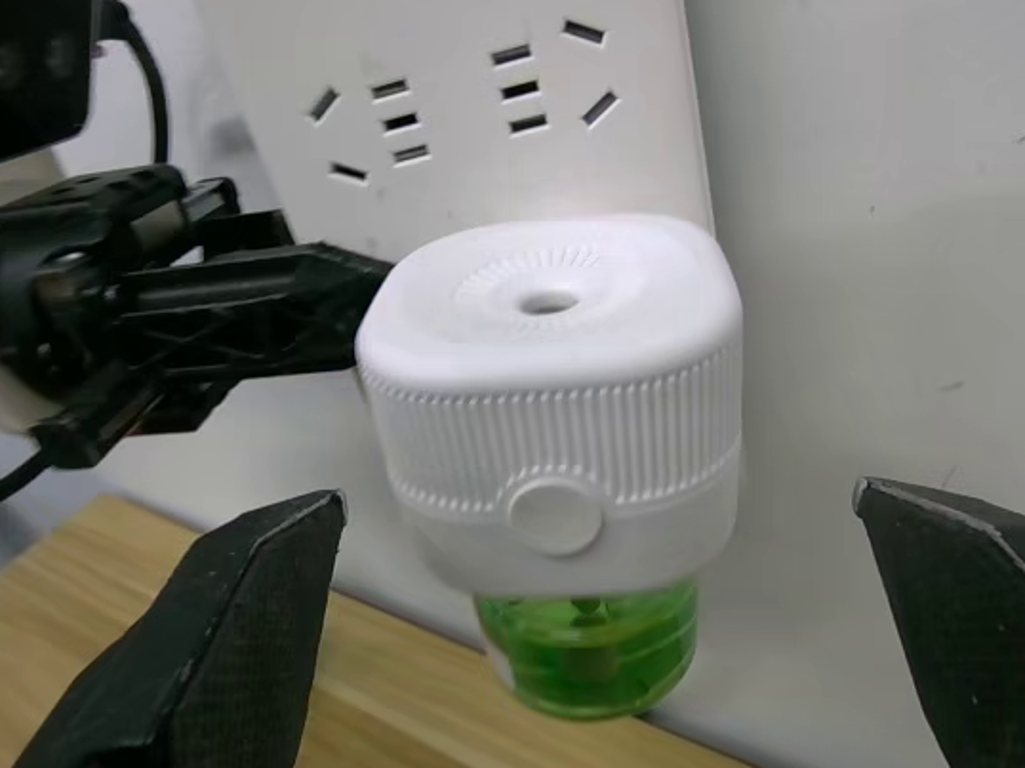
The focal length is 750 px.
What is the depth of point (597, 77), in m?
0.14
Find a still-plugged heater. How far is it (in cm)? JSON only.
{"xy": [551, 387], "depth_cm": 9.4}
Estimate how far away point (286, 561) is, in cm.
8.2
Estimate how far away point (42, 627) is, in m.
0.48
